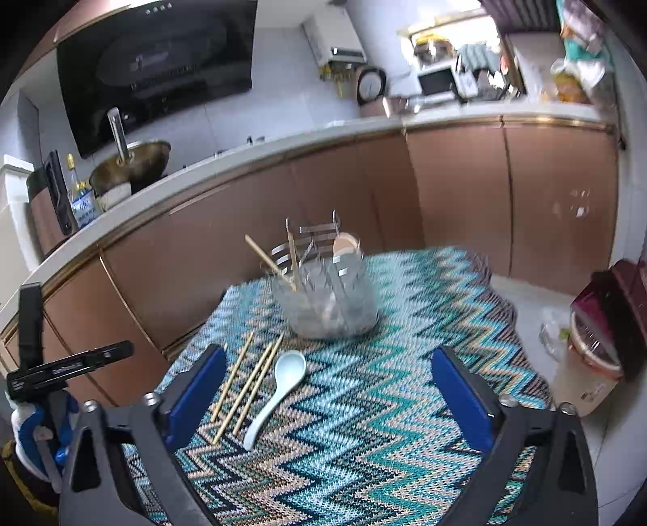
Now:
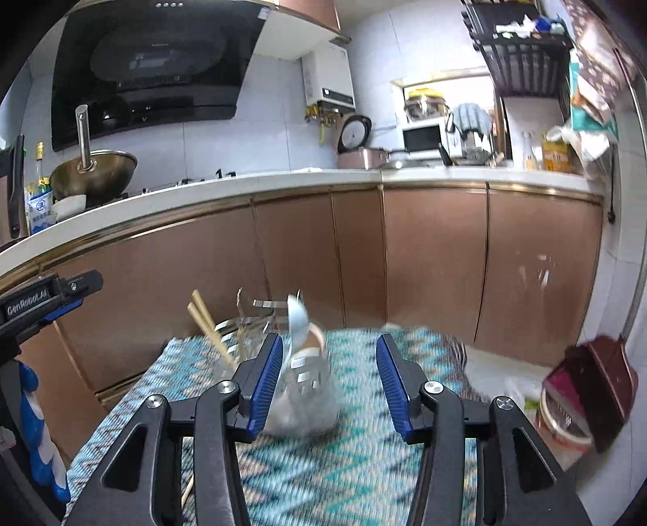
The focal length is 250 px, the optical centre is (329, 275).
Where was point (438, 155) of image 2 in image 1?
[451, 96]
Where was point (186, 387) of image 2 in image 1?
[247, 319]
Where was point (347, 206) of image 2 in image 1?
[374, 151]
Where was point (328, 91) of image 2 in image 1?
[337, 50]
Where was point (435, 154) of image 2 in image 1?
[449, 95]
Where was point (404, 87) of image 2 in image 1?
[411, 35]
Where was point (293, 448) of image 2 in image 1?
[341, 348]
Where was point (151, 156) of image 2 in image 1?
[180, 139]
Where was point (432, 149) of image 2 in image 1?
[446, 91]
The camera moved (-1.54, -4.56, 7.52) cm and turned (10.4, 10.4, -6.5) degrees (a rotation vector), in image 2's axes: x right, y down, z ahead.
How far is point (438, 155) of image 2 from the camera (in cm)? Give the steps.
In image 1: (451, 96)
Lens distortion: too large to triangulate
Depth by eye ~ 121.3 cm
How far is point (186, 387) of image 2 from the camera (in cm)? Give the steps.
In image 1: (247, 319)
Lens distortion: too large to triangulate
Depth by eye ~ 35.4 cm
